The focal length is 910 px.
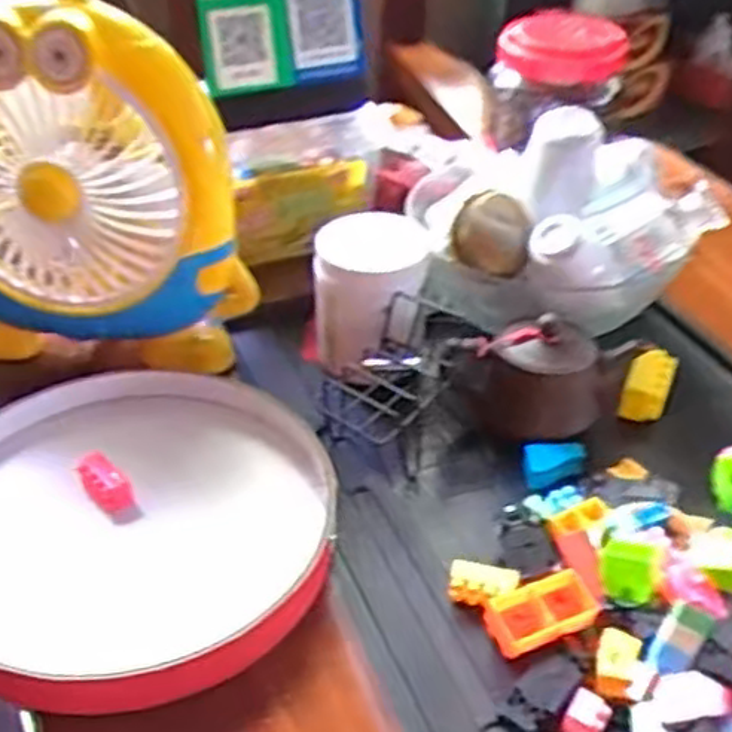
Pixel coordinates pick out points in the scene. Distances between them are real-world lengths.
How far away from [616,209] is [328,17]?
287 mm

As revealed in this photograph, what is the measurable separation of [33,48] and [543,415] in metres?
0.417

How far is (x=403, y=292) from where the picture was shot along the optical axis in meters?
0.667

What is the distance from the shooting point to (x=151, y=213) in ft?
2.093

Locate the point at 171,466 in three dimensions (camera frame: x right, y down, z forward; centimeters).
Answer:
(-13.7, 7.1, 63.3)

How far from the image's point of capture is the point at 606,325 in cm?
73.4

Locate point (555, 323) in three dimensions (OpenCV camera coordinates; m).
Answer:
(0.136, -0.030, 0.653)

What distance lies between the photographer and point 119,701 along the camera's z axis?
0.469 meters

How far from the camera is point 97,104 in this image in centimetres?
65.6

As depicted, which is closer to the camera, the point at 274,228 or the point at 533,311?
the point at 533,311

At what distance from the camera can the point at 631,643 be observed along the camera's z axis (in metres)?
0.523

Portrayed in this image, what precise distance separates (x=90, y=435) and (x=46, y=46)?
25.5 cm

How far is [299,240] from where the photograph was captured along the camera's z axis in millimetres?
829

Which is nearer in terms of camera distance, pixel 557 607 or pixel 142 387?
pixel 557 607

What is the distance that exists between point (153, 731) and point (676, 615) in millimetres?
300

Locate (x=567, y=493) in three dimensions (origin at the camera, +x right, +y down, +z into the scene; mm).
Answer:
(139, 88, 627)

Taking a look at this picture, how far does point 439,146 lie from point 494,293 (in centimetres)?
26.6

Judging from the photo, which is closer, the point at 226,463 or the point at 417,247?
the point at 226,463

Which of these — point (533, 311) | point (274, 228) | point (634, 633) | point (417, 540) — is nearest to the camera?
point (634, 633)

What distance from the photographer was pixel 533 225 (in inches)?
27.20

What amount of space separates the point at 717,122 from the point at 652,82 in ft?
0.490

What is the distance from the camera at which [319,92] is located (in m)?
0.773

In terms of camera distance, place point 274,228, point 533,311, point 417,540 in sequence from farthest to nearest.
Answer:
point 274,228, point 533,311, point 417,540
